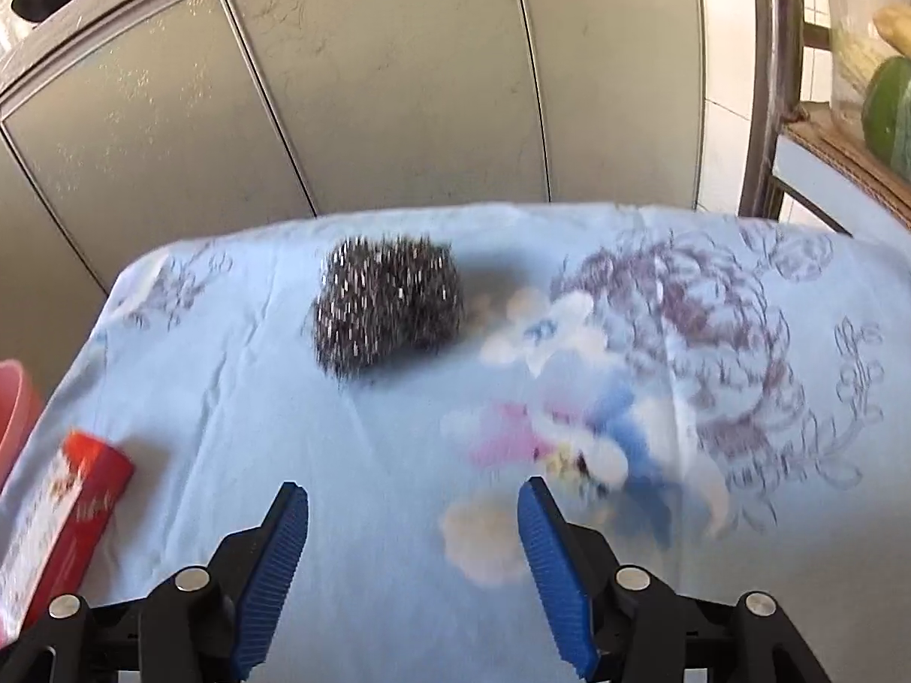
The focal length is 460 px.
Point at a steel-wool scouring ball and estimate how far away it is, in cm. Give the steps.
Position in the image: (391, 296)
Endpoints: (312, 307), (462, 305)
Span in the image = √((462 − 312)² + (307 − 305)²) = 150 px
True span ≈ 6.1 cm
Distance = focal length × true span ÷ span in the image = 460 × 6.1 ÷ 150 = 18.7 cm
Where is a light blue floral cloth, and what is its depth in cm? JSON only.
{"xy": [725, 394], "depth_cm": 14.9}
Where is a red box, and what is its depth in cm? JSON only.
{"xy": [49, 554], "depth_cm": 14.3}
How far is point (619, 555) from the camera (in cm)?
12.7
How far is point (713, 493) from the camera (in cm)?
12.9
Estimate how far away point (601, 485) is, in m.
0.144
